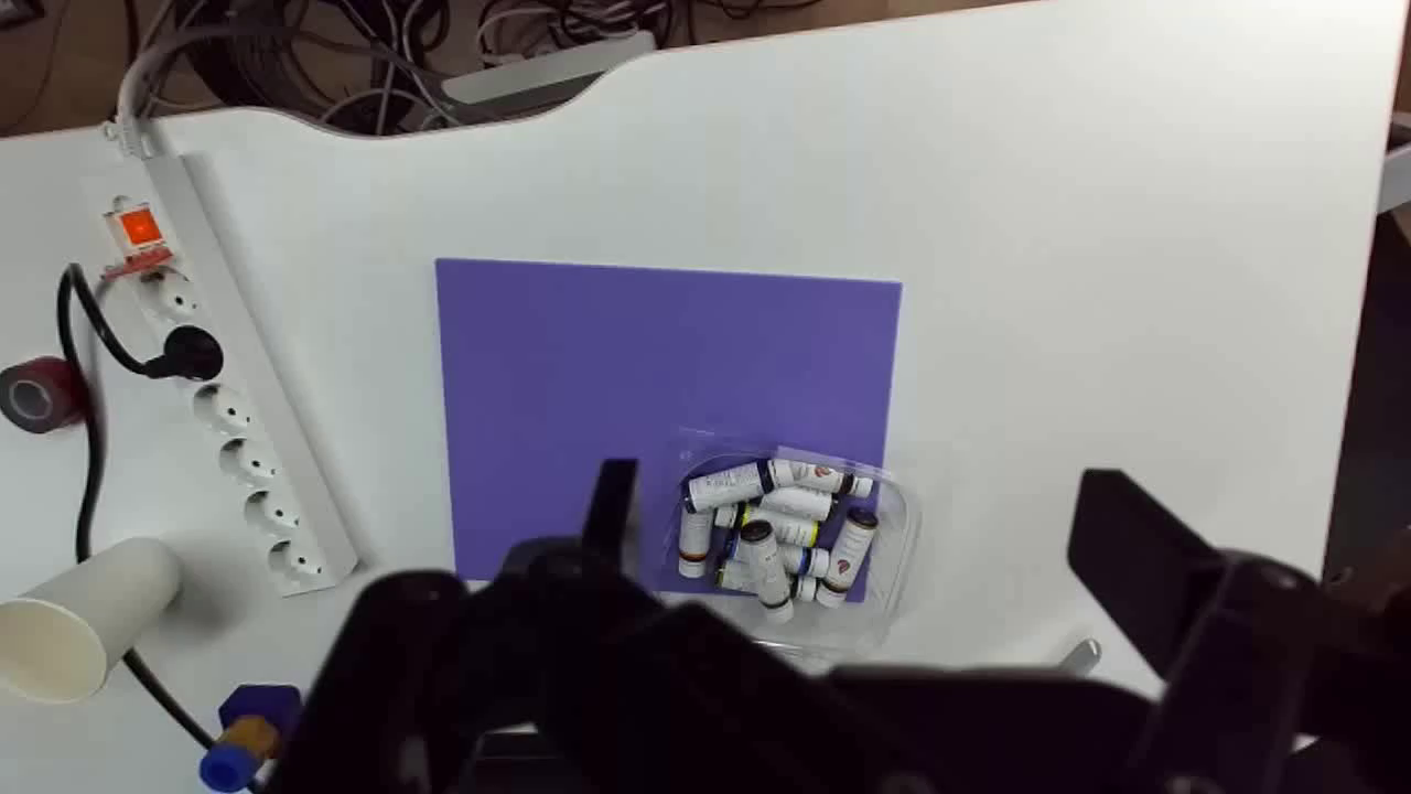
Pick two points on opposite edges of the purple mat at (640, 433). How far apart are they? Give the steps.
True span ≈ 32.9 cm
Opposite edges: (445, 422), (885, 447)
Span in the image = √((885 − 445)² + (447 − 422)²) = 441 px
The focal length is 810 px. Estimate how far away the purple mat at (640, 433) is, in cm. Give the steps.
Depth = focal length × true span ÷ span in the image = 810 × 32.9 ÷ 441 = 60.4 cm
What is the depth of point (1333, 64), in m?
0.509
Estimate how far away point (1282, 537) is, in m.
0.623
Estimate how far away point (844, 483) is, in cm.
58.6
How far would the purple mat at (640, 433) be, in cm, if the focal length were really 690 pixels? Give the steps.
Depth = focal length × true span ÷ span in the image = 690 × 32.9 ÷ 441 = 51.5 cm
